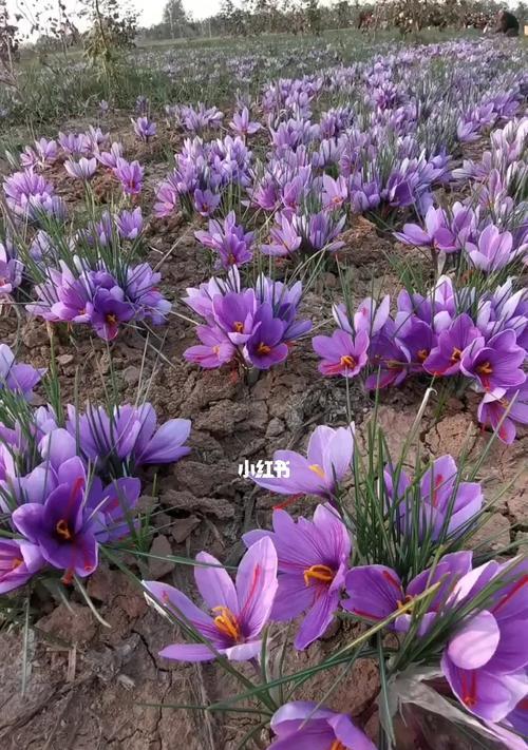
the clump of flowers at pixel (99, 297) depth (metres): 0.764
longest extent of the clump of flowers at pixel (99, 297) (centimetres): 13.5
